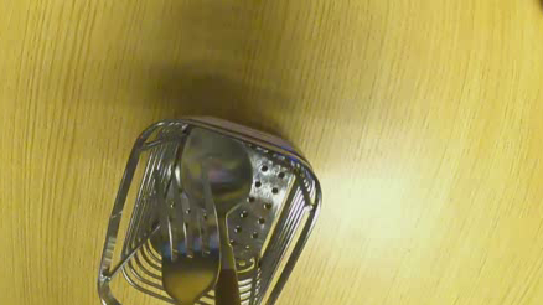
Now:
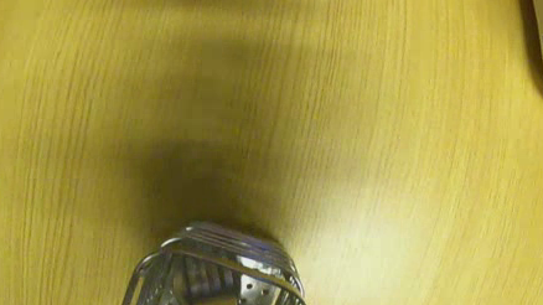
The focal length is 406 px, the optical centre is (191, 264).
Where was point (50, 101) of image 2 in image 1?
[54, 15]
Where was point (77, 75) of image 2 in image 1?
out of view
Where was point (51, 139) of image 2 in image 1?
[55, 51]
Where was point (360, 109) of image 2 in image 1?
[369, 19]
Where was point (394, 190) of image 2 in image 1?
[406, 98]
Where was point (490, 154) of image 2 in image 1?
[503, 73]
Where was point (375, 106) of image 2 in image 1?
[384, 16]
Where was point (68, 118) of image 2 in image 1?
[73, 30]
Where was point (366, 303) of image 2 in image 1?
[378, 214]
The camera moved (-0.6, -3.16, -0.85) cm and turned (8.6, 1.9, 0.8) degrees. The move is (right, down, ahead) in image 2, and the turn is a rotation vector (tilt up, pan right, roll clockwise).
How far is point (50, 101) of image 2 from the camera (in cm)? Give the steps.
Match in image 1: (54, 15)
Lens distortion: too large to triangulate
Depth ≈ 26.0 cm
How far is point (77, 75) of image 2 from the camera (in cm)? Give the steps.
Match in image 1: out of view, so can't triangulate
Depth ≈ 25.2 cm
